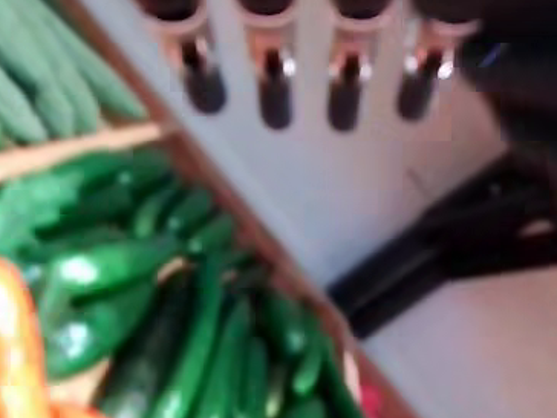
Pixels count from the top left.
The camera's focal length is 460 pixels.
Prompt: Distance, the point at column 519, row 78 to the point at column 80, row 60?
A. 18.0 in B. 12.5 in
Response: A.

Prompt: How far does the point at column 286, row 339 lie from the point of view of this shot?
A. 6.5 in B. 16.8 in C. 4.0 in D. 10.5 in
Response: B.

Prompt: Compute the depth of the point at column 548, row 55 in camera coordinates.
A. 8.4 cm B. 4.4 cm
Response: A.

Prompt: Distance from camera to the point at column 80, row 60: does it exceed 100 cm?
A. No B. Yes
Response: A.

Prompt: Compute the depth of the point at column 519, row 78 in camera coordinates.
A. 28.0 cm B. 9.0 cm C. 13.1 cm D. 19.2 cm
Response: B.

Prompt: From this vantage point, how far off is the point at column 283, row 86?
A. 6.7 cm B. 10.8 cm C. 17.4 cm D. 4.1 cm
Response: C.

